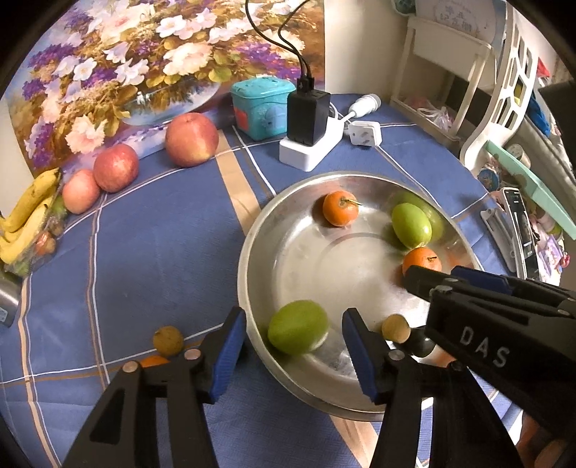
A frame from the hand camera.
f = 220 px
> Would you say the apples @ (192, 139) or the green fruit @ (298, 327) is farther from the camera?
the apples
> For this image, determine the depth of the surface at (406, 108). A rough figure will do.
43 cm
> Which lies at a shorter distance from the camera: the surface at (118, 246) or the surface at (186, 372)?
the surface at (186, 372)
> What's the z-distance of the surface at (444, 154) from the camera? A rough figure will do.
33 cm
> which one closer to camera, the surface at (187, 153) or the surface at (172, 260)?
the surface at (172, 260)
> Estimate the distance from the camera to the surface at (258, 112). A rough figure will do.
26 cm
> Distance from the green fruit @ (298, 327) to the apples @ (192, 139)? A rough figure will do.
25 cm
